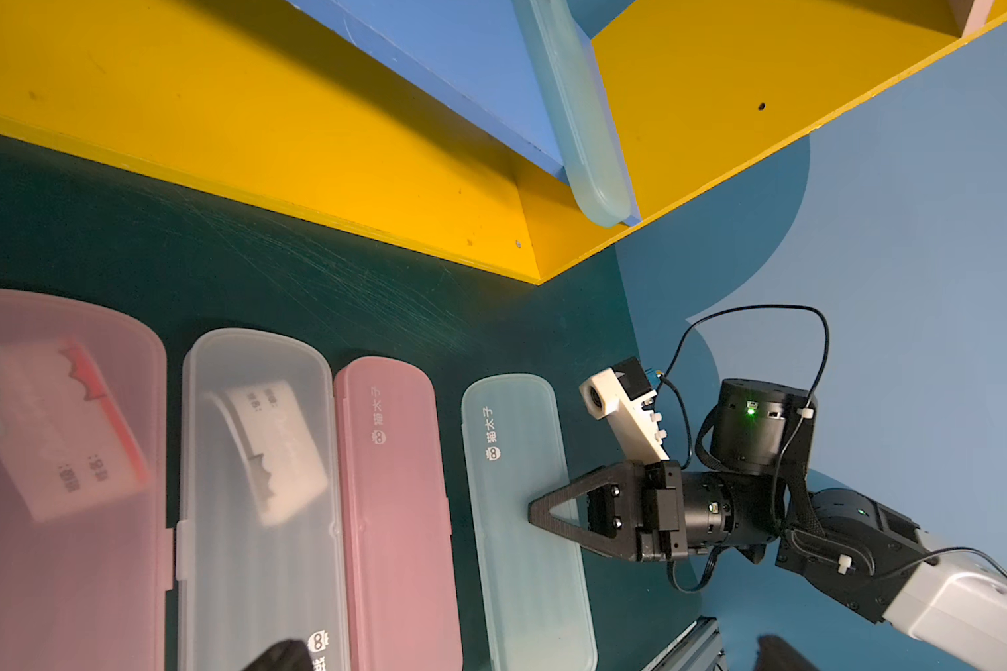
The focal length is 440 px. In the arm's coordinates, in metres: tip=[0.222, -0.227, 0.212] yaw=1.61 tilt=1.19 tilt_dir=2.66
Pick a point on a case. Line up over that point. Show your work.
Case: pixel (403, 594)
Going straight down, the gripper lands at: (205, 641)
Gap right in the image ≈ 0.105 m
Gap up in the image ≈ 0.024 m
Image right, in the arm's axes = (cos(yaw), sin(yaw)) = (cos(1.61), sin(1.61)) = (-0.039, 0.999)
Image up, in the arm's axes = (-sin(yaw), cos(yaw)) = (-0.999, -0.039)
Move = gap right * image right + gap up * image up = 0.105 * (-0.039, 0.999) + 0.024 * (-0.999, -0.039) = (-0.028, 0.104) m
New position = tip + move = (0.222, -0.227) + (-0.028, 0.104) = (0.194, -0.123) m
Length of the move = sqrt((-0.028)^2 + 0.104^2) = 0.108 m
Already lined up (within 0.02 m)? 0.108 >= 0.02, so no
